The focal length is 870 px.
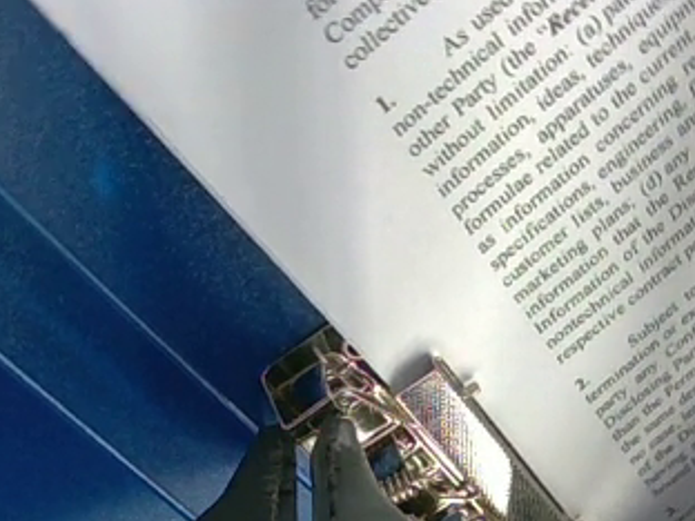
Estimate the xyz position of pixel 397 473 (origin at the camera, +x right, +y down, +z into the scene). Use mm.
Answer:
(9, 39, 157)

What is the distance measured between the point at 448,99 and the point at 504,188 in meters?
0.019

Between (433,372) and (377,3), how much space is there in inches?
2.46

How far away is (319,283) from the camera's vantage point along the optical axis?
14.0 centimetres

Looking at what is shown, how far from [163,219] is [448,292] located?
0.050 meters

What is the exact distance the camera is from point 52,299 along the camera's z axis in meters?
0.126

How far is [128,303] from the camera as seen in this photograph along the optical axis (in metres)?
0.130

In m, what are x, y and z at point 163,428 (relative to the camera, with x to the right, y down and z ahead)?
(-0.030, 0.027, 0.139)

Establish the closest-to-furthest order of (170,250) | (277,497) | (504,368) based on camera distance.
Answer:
1. (277,497)
2. (170,250)
3. (504,368)

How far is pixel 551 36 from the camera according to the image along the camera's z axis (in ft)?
0.458

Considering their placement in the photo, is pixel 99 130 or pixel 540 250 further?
pixel 540 250

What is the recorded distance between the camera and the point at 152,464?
140 mm

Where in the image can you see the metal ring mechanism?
(466, 475)

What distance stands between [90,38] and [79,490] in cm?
7.1

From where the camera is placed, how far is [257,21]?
0.123m

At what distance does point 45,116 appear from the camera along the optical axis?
11.8 cm

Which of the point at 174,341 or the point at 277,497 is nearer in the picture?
the point at 277,497

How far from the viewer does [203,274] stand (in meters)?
0.133
